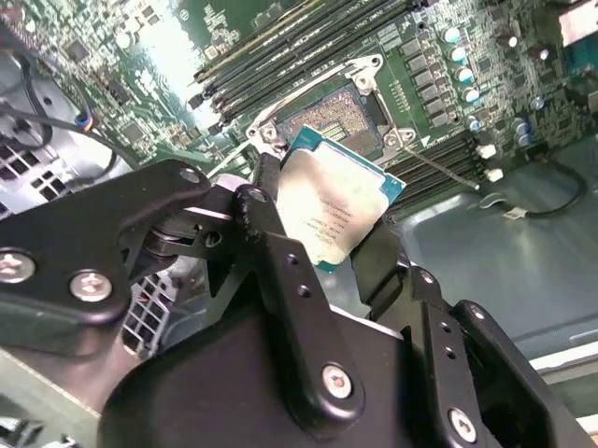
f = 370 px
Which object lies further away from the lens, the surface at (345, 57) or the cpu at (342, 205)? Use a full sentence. Of the surface at (345, 57) and the cpu at (342, 205), the one with the larger depth is the surface at (345, 57).
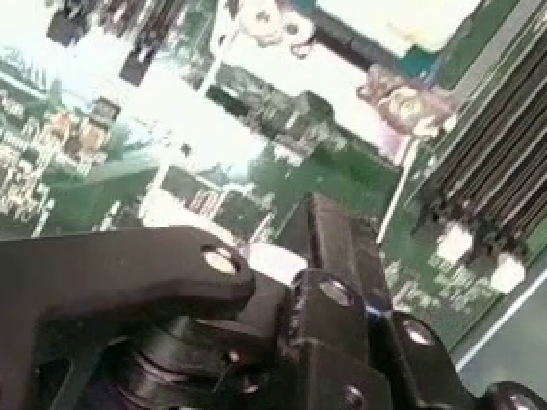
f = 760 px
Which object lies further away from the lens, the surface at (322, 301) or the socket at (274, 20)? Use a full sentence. Of the surface at (322, 301) and the socket at (274, 20), the one with the larger depth is the socket at (274, 20).
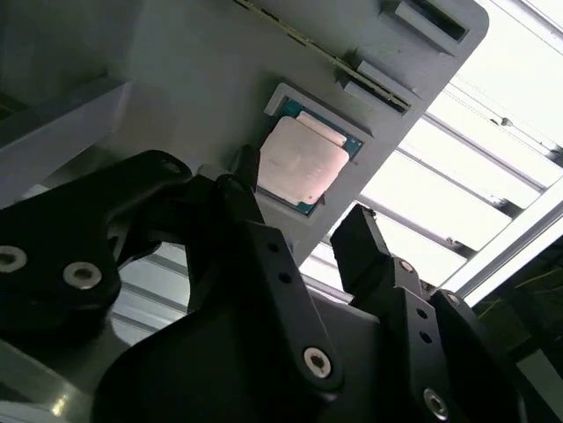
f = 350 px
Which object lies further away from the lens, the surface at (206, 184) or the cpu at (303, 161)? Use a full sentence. Of the surface at (206, 184) and the cpu at (303, 161), the one with the larger depth is the cpu at (303, 161).
